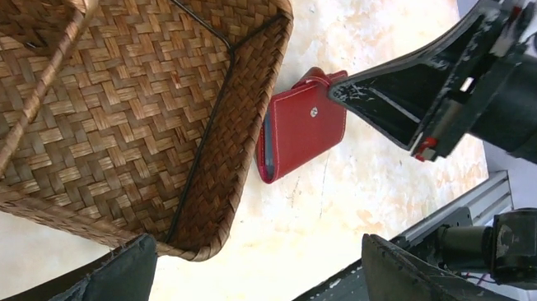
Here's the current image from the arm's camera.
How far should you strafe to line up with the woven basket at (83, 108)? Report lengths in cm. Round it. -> 11 cm left
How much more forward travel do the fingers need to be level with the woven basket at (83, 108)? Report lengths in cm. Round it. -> 11 cm
